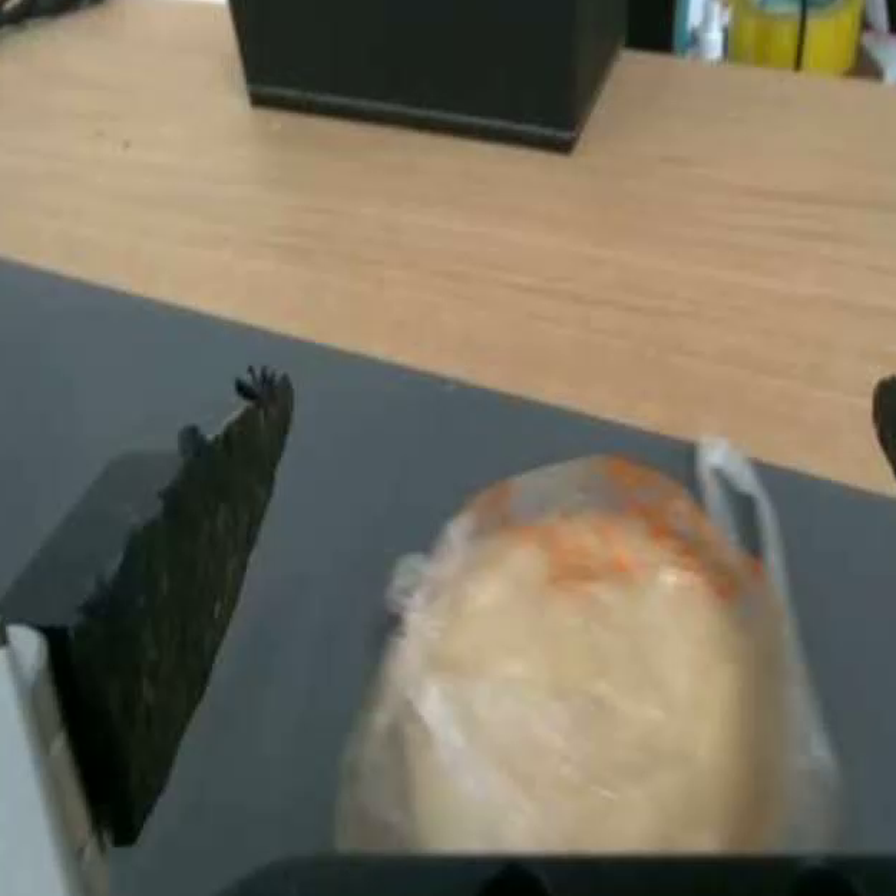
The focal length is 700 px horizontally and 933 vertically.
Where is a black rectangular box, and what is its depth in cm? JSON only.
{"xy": [452, 7], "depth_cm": 34.9}
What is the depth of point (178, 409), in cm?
24.0
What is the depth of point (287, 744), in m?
0.170
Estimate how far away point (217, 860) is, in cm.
15.5
